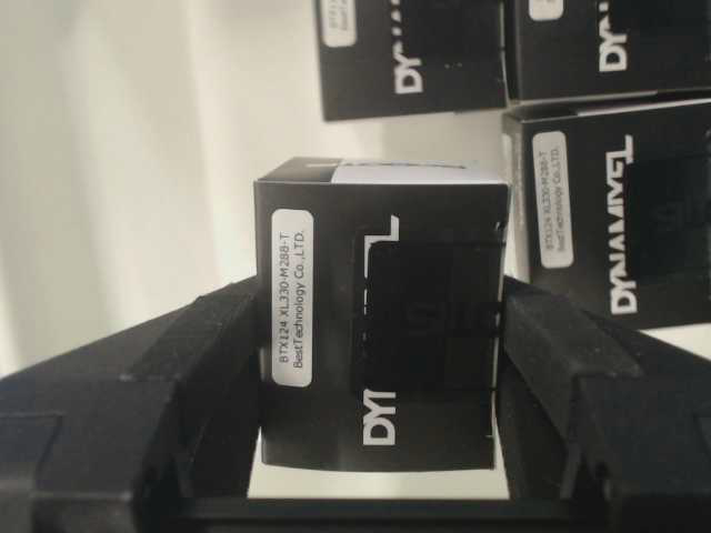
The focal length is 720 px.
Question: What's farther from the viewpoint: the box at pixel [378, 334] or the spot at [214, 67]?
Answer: spot at [214, 67]

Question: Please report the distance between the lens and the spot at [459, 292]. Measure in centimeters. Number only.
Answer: 12.9

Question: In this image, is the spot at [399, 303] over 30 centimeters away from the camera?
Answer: no

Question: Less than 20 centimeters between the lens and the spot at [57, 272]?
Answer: no

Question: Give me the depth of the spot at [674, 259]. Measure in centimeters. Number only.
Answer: 18.1

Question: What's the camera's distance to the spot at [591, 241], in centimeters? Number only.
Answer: 18.1

